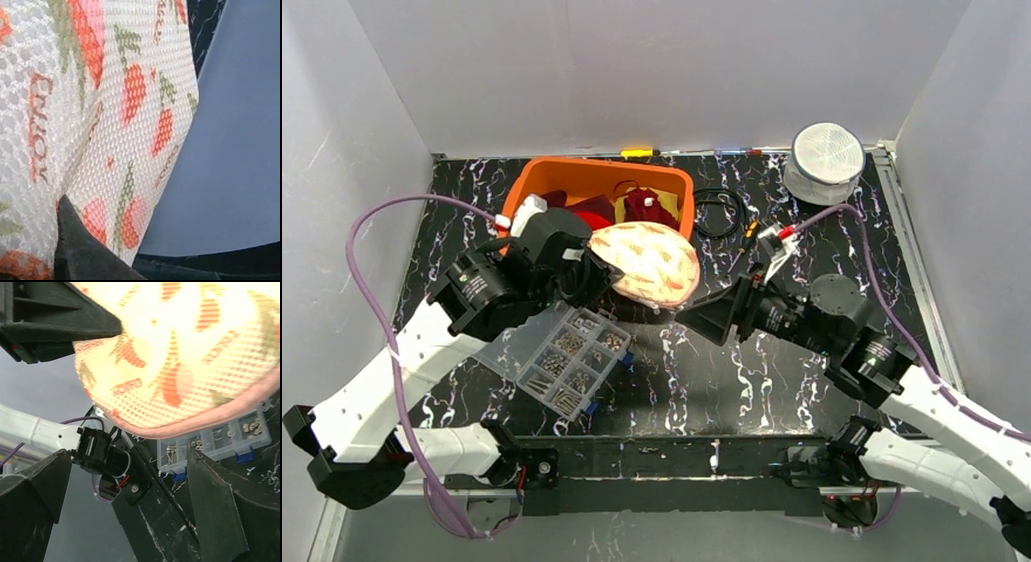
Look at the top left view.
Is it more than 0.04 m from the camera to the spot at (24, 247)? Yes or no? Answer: yes
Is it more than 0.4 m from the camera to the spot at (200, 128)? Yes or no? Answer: yes
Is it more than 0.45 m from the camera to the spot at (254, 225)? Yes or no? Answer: yes
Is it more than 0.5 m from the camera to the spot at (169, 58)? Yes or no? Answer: no
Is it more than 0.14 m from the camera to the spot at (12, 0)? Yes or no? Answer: no
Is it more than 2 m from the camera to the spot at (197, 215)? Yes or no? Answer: no
